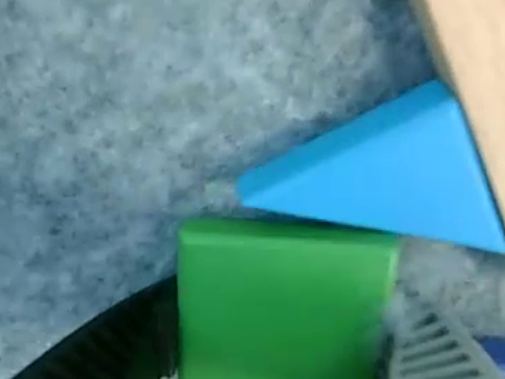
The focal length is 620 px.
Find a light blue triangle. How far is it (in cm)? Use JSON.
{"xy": [400, 170], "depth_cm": 9.5}
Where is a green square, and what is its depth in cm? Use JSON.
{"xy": [280, 299], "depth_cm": 10.5}
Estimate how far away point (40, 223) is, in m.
0.108
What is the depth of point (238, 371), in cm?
11.5
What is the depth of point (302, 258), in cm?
10.0
